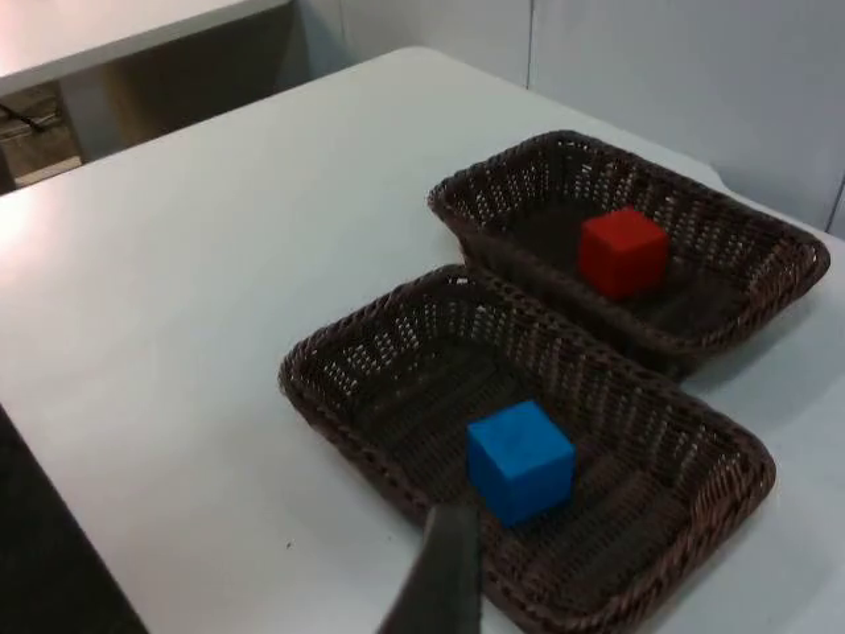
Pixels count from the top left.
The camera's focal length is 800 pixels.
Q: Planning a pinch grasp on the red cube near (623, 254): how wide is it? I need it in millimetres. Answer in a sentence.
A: To grasp the red cube near (623, 254), the gripper must open about 73 mm.
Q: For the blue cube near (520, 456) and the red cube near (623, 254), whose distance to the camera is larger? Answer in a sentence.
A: Of the blue cube near (520, 456) and the red cube near (623, 254), the one with the larger depth is the red cube.
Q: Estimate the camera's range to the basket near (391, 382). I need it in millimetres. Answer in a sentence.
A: The depth of the basket near (391, 382) is 607 mm.
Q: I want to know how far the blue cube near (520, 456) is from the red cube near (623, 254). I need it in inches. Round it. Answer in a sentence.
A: From the blue cube near (520, 456) to the red cube near (623, 254) it is 9 in.
